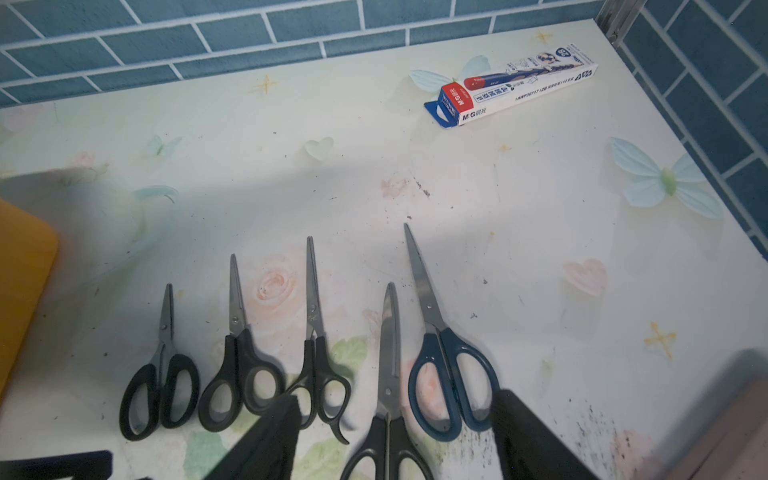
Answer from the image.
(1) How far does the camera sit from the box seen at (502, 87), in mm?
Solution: 320 mm.
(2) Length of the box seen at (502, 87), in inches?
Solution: 8.2 in.
